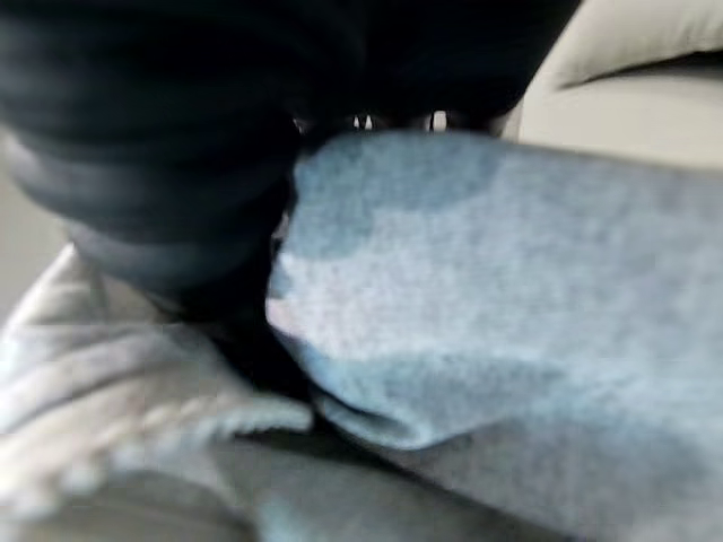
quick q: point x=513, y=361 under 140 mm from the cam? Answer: yes
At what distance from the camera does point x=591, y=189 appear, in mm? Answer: ~61 mm
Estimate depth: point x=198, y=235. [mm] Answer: ~65 mm
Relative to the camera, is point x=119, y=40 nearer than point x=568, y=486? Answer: yes
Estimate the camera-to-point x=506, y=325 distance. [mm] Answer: ~64 mm
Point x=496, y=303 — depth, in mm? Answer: ~64 mm
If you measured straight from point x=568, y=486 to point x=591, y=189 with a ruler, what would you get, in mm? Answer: ~55 mm
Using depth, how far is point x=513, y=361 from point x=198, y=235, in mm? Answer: ~62 mm
